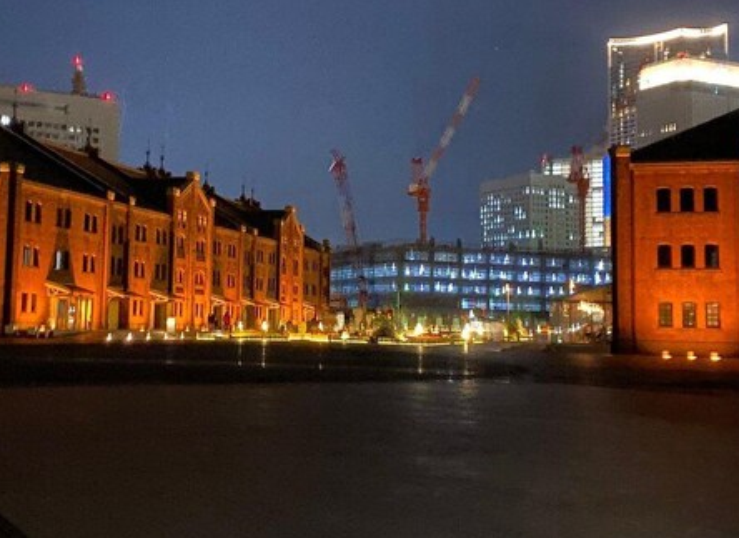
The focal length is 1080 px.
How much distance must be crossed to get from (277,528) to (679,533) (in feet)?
12.1

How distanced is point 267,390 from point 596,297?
52066 millimetres

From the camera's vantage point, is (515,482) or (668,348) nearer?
(515,482)

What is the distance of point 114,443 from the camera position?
51.0 feet

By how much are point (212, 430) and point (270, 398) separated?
656 centimetres

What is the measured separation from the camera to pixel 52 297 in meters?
70.9

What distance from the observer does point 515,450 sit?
15.9m

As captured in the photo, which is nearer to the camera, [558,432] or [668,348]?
[558,432]

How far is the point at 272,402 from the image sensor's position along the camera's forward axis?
23.2 m

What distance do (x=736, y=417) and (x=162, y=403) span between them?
11636 millimetres

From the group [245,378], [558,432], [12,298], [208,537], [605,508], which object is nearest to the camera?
[208,537]

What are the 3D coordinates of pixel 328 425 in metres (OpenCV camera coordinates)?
(-0.71, 2.67, 18.63)

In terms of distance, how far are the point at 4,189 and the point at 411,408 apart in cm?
5015

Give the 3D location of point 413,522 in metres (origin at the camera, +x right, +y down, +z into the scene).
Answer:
(0.40, 2.36, 10.27)

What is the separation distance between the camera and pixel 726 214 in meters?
57.7

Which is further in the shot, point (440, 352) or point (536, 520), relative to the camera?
point (440, 352)

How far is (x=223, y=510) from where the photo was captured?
10627mm

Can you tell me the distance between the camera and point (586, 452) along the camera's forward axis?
630 inches

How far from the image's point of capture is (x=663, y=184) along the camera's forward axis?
193 ft

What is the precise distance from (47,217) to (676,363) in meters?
41.3

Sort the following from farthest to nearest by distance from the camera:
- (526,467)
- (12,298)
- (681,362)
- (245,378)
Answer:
(12,298)
(681,362)
(245,378)
(526,467)

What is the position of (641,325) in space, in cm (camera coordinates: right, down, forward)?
(1447, 298, 5882)

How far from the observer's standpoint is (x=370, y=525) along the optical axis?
10052 mm
